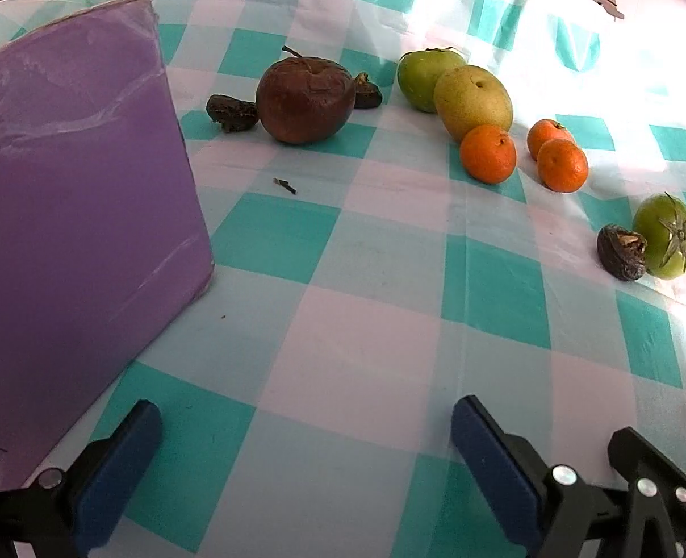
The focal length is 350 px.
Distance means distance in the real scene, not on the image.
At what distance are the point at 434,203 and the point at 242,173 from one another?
117mm

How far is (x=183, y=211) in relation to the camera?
0.118 m

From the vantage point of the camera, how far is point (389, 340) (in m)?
0.134

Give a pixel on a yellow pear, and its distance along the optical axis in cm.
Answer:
(473,99), 20.6 cm

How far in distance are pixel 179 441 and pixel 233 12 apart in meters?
0.379

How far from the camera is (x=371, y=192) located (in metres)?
0.197

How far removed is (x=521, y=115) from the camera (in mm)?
295

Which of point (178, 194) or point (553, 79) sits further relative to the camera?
point (553, 79)

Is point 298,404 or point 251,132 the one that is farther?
point 251,132

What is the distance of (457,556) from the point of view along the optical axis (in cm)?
8.2

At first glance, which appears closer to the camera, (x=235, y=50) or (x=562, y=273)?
(x=562, y=273)

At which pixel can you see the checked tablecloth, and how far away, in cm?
(367, 329), 13.7 cm

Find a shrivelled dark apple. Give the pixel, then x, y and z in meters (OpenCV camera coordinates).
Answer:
(306, 99), at (-0.020, -0.111, 0.194)

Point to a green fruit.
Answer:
(422, 77)

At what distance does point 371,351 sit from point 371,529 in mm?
65

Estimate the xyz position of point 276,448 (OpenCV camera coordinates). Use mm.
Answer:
(-21, 55, 104)

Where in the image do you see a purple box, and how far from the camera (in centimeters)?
(13, 228), 5.8 centimeters

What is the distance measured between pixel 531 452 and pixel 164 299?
13.6 cm

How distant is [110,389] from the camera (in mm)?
109

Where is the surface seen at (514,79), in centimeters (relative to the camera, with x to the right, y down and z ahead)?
(17.8, -20.5, 28.4)

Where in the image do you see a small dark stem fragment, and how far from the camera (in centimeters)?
(285, 185), 19.5 centimeters

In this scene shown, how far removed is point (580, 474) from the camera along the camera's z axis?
0.326 ft

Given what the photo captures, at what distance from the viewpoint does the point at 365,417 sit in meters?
0.114
